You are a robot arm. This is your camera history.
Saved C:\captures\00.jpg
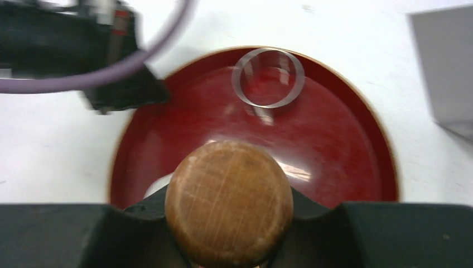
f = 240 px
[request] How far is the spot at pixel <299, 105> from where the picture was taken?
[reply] I'd say 0.278 m.
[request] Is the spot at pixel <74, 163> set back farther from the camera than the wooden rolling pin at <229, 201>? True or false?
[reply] true
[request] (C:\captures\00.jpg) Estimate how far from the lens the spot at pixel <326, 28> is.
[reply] Looks like 0.299 m.
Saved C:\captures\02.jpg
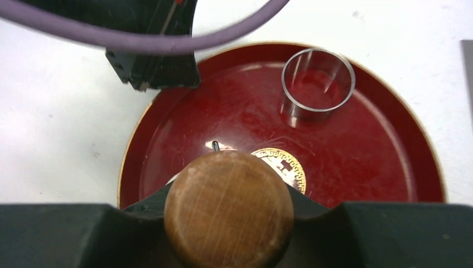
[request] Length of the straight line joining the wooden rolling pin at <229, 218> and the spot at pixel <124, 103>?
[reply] 0.270 m or so.
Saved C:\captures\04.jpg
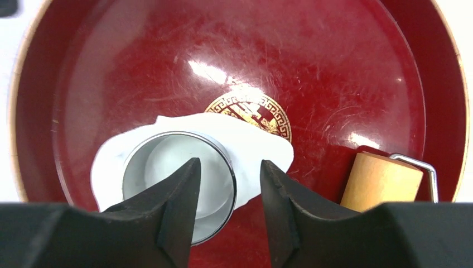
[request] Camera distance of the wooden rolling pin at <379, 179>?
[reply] Its depth is about 0.155 m.
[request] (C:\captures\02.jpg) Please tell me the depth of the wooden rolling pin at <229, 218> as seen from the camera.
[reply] About 0.068 m from the camera.
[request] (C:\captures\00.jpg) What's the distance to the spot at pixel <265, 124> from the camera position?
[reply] That's 0.283 m.
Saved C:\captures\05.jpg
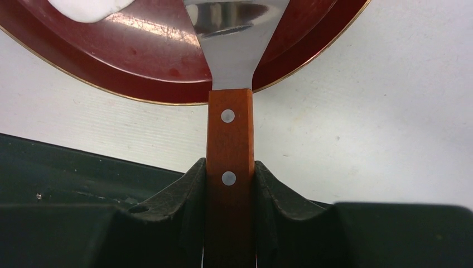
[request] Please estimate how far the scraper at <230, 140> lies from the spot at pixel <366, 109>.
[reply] Roughly 0.177 m.
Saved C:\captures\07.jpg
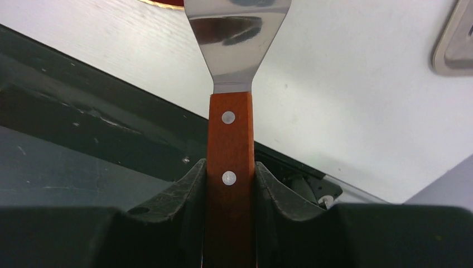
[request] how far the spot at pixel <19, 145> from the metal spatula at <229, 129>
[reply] Approximately 0.358 m.
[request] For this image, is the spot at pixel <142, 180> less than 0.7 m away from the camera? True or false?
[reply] true
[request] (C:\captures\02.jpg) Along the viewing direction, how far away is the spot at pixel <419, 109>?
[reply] Close to 0.258 m.
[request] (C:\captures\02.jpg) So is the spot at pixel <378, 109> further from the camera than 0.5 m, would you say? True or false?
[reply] false
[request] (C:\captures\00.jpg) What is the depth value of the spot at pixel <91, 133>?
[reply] Close to 0.329 m.
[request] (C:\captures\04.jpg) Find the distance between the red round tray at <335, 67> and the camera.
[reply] Close to 0.183 m.
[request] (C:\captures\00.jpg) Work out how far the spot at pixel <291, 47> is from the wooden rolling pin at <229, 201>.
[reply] Roughly 0.274 m in a straight line.
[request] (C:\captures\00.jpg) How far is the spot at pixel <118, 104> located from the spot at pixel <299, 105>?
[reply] Around 0.196 m, point to point.
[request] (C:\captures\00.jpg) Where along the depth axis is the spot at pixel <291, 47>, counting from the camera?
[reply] Depth: 0.302 m.
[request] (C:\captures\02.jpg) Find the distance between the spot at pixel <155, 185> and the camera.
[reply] Depth: 0.262 m.
